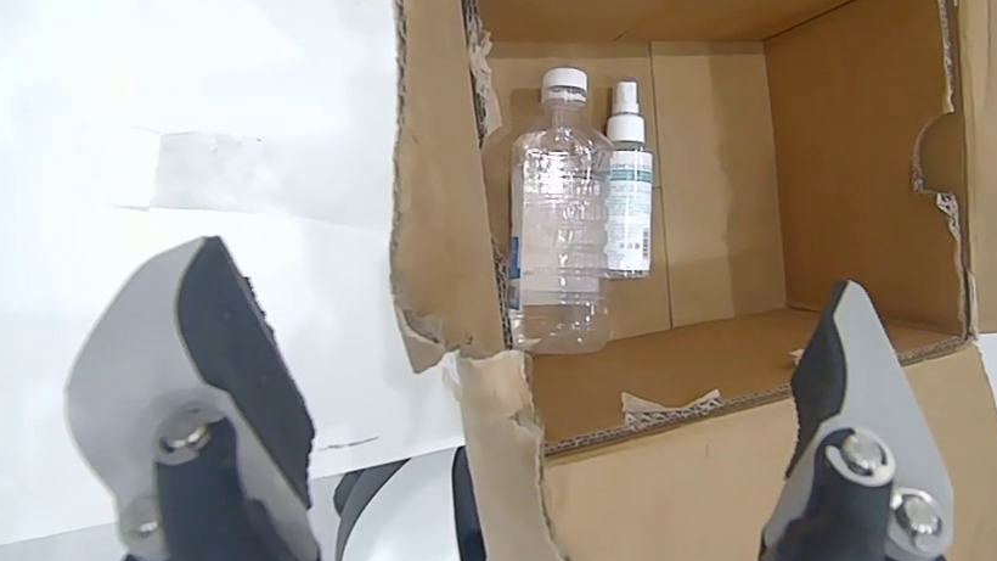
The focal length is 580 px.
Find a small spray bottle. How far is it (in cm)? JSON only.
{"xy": [631, 173], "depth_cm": 39.0}
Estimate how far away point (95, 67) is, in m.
0.32
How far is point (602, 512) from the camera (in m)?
0.26
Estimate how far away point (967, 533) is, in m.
0.30
